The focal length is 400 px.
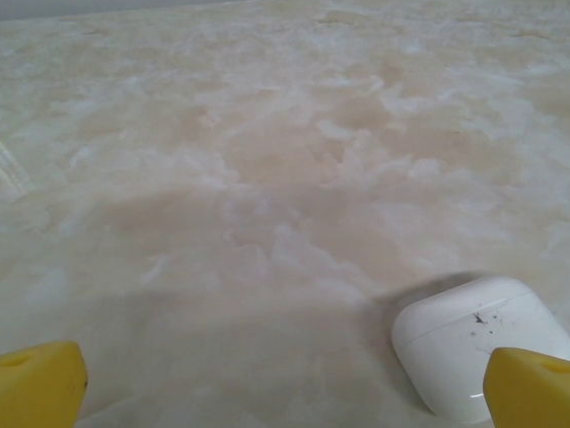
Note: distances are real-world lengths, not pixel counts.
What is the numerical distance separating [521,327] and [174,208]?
6.54 inches

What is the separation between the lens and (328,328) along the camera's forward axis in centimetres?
16.5

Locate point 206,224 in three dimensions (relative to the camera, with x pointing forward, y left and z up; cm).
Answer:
(20.4, 4.0, -0.5)

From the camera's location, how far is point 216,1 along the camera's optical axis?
40.0 centimetres

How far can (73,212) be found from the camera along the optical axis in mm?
213

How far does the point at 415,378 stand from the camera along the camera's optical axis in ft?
0.46

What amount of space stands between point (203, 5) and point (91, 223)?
0.28m

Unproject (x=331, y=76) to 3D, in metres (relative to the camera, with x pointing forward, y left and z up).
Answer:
(0.292, -0.034, 0.100)

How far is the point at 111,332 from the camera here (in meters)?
0.17

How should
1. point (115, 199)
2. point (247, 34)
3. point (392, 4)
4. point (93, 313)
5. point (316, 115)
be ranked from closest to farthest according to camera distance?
point (93, 313), point (115, 199), point (316, 115), point (247, 34), point (392, 4)

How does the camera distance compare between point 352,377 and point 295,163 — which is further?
point 295,163

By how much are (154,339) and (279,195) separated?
9.6cm

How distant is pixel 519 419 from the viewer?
3.23 inches

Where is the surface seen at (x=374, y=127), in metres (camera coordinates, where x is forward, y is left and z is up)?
(0.251, -0.056, 0.054)

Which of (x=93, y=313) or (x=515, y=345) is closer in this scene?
(x=515, y=345)

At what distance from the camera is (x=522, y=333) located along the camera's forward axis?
140mm

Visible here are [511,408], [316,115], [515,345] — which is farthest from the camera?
[316,115]

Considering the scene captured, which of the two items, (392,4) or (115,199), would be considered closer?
(115,199)

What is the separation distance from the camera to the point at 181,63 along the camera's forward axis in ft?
1.03

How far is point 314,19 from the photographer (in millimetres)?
355

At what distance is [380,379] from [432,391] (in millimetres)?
22

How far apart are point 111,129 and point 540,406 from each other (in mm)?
264

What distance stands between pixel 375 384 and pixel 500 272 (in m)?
0.08
